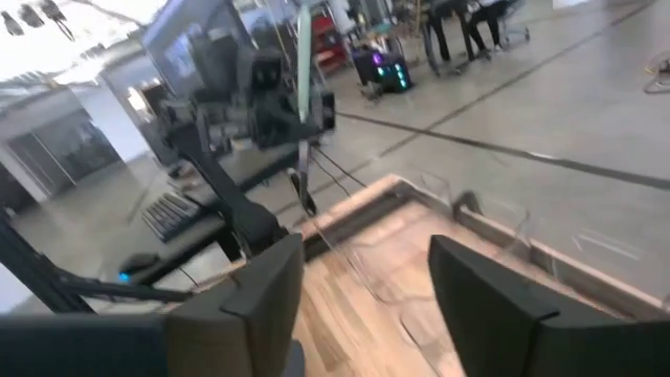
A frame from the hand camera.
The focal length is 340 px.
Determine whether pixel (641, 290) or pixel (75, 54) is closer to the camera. pixel (641, 290)
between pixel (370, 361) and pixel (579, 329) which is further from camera pixel (370, 361)
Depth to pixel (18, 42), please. about 12.8 feet
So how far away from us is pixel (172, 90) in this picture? about 4.3 feet
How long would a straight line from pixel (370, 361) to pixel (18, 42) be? about 17.7 feet
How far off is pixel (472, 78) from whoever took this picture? about 14.2 feet
